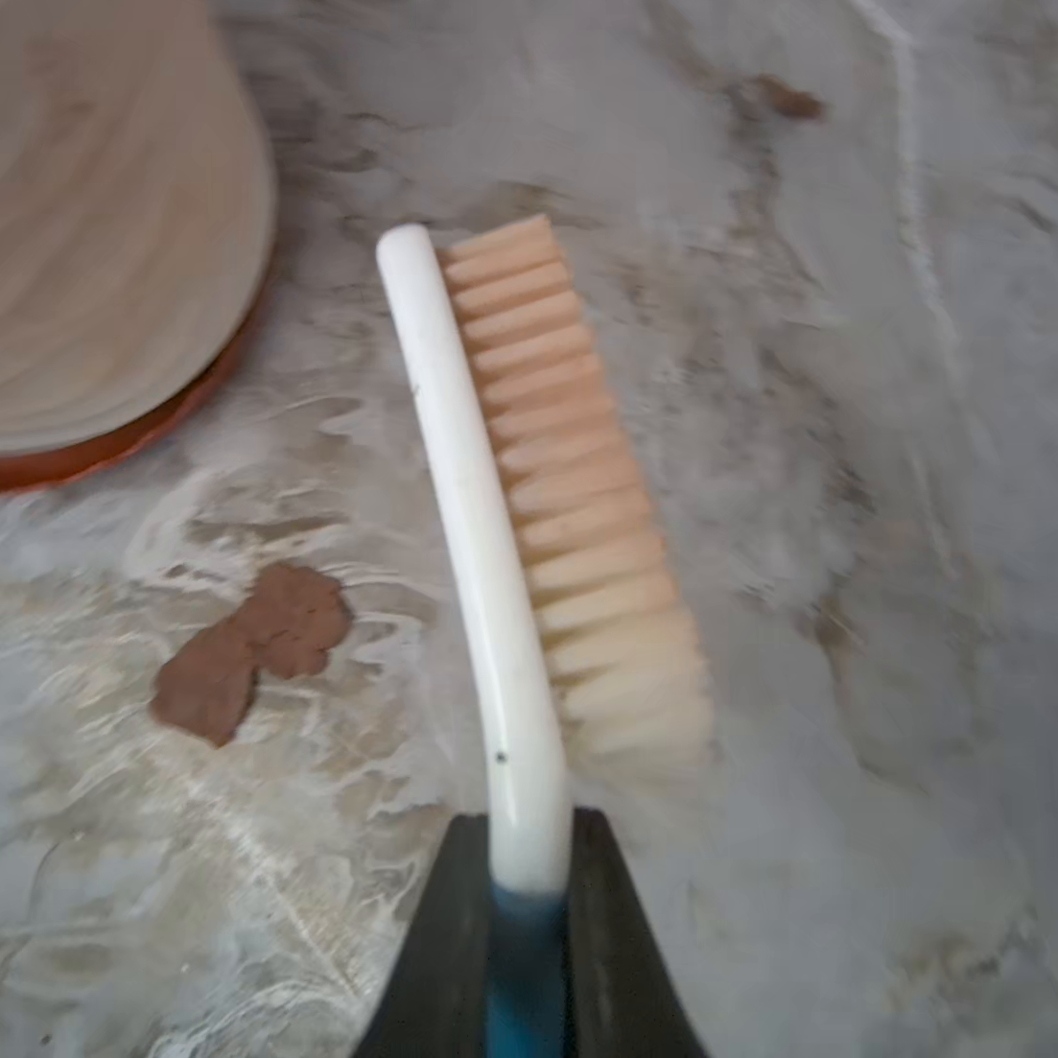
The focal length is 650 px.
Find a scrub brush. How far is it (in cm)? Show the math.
Position in the image: (547, 452)
Edges: (466, 630), (680, 600)
Span in pixels = sqrt((680 - 466)^2 + (630 - 600)^2) = 216 px
True span ≈ 2.8 cm
Depth = focal length * true span / span in pixels = 650 * 2.8 / 216 = 8.4 cm
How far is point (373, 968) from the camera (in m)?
0.246
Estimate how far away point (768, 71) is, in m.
0.335
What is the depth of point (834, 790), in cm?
26.9
